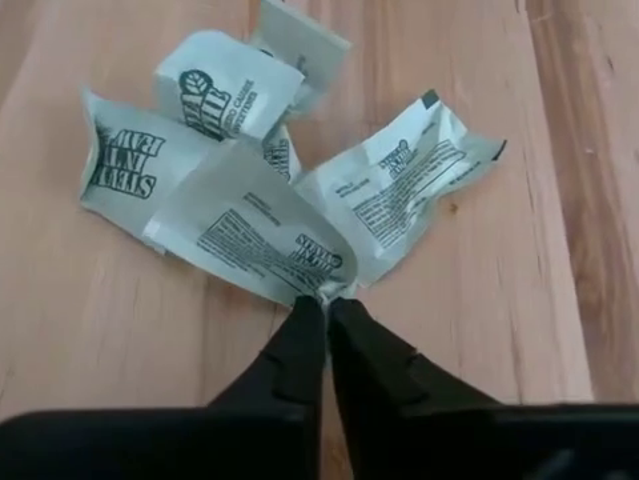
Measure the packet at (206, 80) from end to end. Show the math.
Physical size ≈ 3.6 cm
Edge pixels: (165, 60), (281, 117)
Size in the image = sqrt((281 - 165)^2 + (117 - 60)^2) = 129 px
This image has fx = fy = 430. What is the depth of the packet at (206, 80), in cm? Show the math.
Depth = focal length * physical size / size in the image = 430 * 3.6 / 129 = 12.0 cm
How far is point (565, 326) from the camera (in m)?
0.11
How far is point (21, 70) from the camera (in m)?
0.16
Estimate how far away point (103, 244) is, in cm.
12.5
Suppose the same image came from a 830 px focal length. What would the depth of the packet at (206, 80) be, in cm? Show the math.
Depth = focal length * physical size / size in the image = 830 * 3.6 / 129 = 23.2 cm
